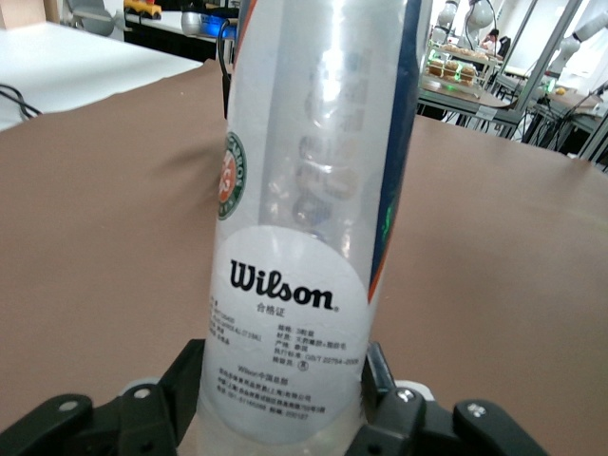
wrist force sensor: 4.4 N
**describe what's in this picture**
A black two-fingered gripper is around a clear plastic tube with a Wilson label over a brown tabletop, with lab benches and white robot arms in the background.

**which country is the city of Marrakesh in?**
Morocco

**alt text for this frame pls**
Robot gripper at a clear Wilson tube above a brown table.

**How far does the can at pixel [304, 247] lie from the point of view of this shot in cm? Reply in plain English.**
It's about 11.0 cm away.

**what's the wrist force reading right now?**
4.4 N

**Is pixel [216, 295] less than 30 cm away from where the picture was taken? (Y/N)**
Y

